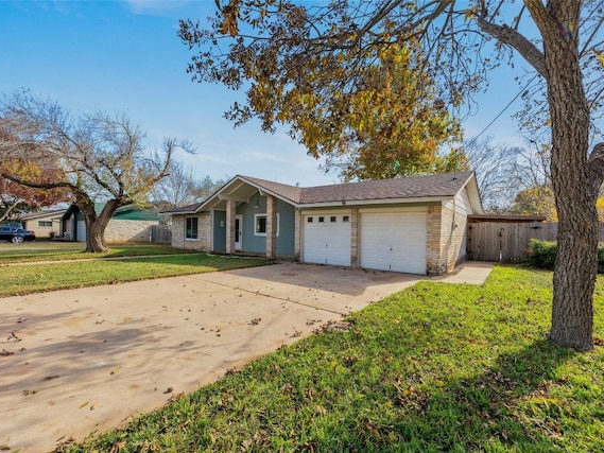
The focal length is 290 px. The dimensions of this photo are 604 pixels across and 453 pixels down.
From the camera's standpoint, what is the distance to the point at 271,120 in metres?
5.29

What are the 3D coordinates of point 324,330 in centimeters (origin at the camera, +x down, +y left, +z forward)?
(166, -37, 458)

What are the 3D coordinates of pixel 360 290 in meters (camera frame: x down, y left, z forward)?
(1.68, -1.56, 7.53)

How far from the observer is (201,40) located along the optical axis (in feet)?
15.8

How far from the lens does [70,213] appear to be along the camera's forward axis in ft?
96.2

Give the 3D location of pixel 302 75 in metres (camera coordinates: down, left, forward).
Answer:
(-2.61, -0.02, 4.98)

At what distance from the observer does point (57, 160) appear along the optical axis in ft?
44.4

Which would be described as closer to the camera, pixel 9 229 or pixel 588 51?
pixel 588 51

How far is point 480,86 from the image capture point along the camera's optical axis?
5.90m

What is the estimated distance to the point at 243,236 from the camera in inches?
665

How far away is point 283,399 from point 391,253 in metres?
8.69

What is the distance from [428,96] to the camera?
604 cm

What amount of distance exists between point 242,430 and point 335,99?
5156mm

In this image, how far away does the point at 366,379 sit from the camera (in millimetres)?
3065

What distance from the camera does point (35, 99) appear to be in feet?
43.3

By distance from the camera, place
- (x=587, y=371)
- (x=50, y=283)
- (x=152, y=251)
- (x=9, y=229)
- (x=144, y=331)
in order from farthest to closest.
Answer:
(x=9, y=229), (x=152, y=251), (x=50, y=283), (x=144, y=331), (x=587, y=371)

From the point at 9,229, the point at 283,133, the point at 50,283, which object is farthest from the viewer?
the point at 9,229

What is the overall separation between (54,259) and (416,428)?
1586 centimetres

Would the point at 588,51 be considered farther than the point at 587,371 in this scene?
Yes

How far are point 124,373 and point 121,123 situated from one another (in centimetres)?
1471

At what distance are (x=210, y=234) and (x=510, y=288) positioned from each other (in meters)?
15.4

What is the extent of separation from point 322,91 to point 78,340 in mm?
5647
